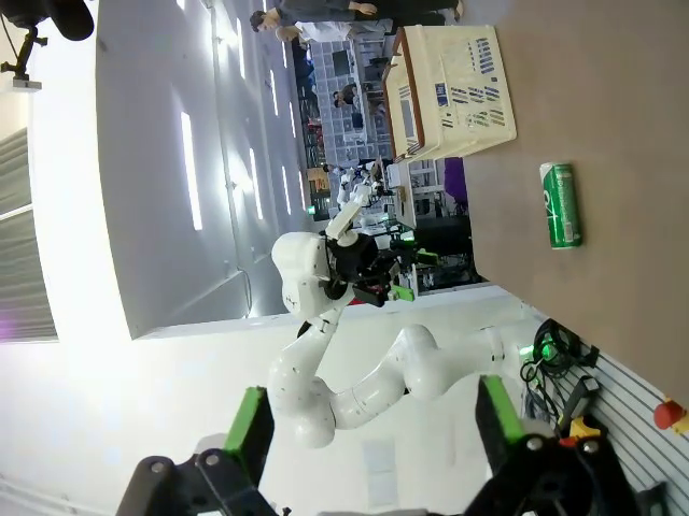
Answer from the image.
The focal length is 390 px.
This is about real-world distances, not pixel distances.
direct distance the spot at pixel (66, 134)–the spot at pixel (101, 321): 1.16 meters.
the spot at pixel (101, 321) depth from viewpoint: 2.00 meters.
the spot at pixel (387, 442) depth (from camera): 2.04 meters.
